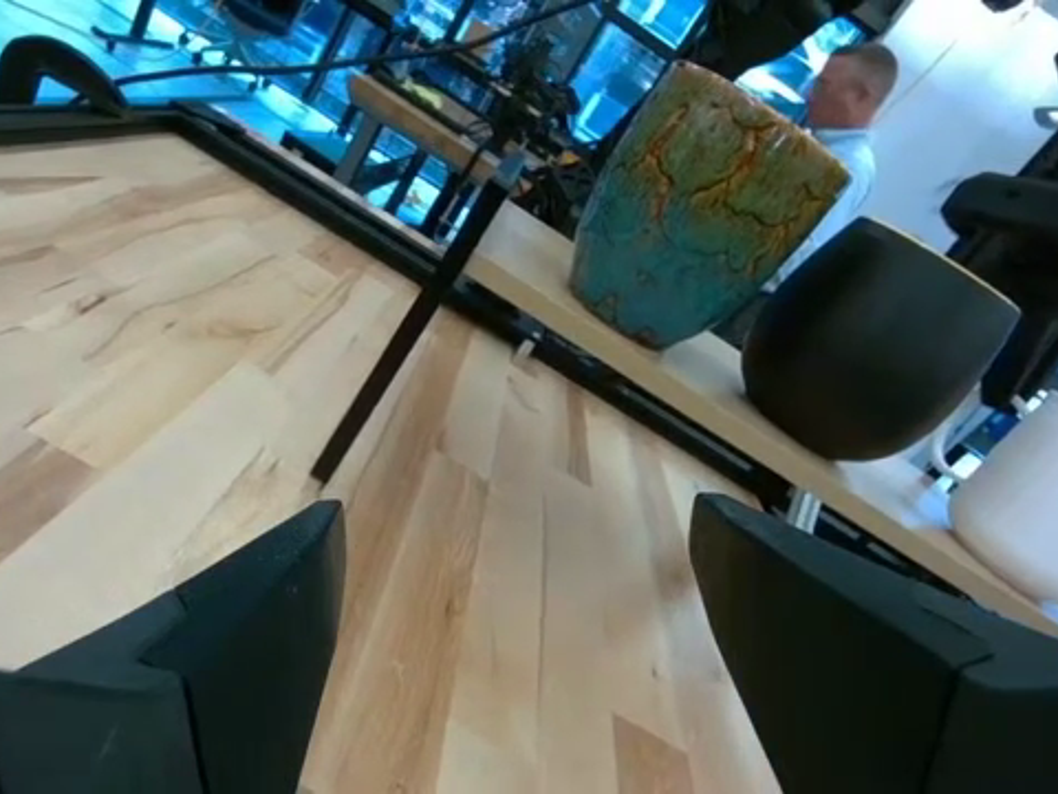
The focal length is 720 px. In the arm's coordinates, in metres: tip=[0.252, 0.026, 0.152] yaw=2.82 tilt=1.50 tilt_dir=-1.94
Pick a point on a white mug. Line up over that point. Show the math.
White mug: at (1048, 506)
Where the gripper would land: below the image
Error right in the image ≈ 0.328 m
Error up in the image ≈ 0.220 m
Image right, in the arm's axes = (cos(yaw), sin(yaw)) = (cos(2.82), sin(2.82)) = (-0.949, 0.316)
Image up, in the arm's axes = (-sin(yaw), cos(yaw)) = (-0.316, -0.949)
Move = error right × image right + error up × image up = 0.328 × (-0.949, 0.316) + 0.220 × (-0.316, -0.949) = (-0.381, -0.105) m
Goal = tip + move = (0.252, 0.026) + (-0.381, -0.105) = (-0.129, -0.079) m
Length of the move = √((-0.381)² + (-0.105)²) = 0.395 m
Lined up already (within 0.02 m)? 0.395 ≥ 0.02, so no
